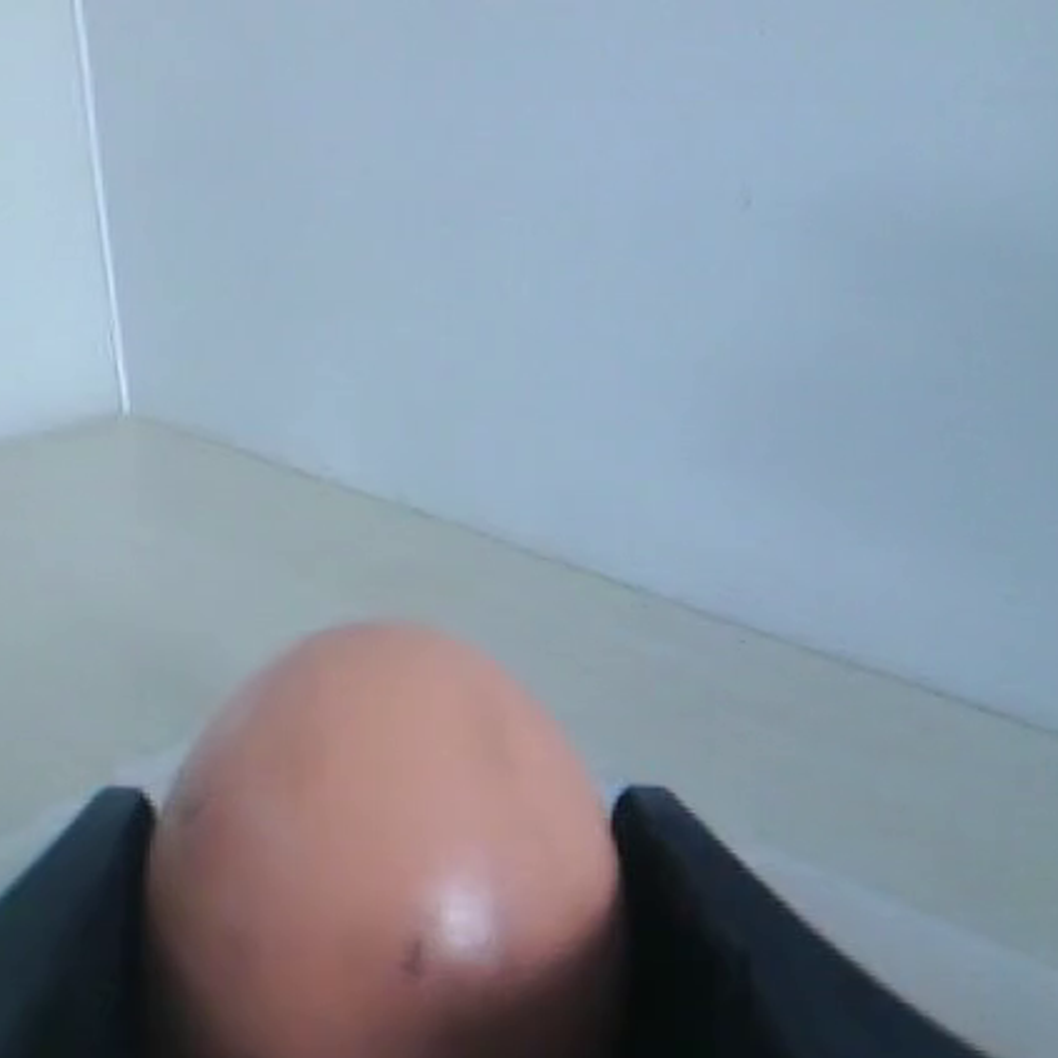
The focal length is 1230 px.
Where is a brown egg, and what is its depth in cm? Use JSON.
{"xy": [386, 939], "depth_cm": 8.6}
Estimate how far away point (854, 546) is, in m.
0.477
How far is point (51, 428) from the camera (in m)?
0.824
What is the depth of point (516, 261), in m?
0.554
